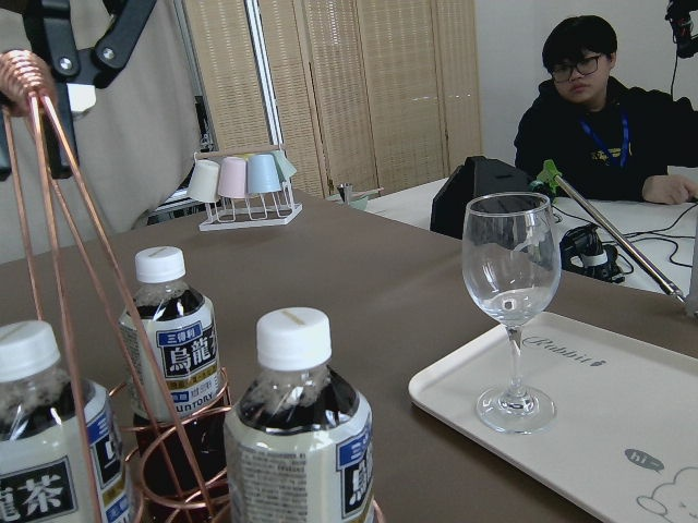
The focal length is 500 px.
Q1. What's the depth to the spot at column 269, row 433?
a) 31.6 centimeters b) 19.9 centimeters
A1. b

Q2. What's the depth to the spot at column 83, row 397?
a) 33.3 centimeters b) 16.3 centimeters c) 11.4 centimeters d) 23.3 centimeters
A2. d

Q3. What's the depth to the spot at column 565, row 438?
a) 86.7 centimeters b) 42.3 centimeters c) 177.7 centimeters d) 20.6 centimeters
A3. b

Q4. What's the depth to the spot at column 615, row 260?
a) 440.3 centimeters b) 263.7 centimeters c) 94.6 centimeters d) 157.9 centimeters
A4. c

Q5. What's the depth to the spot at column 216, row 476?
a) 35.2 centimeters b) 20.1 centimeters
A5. a

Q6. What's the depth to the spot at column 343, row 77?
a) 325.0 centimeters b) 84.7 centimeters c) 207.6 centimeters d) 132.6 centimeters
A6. c

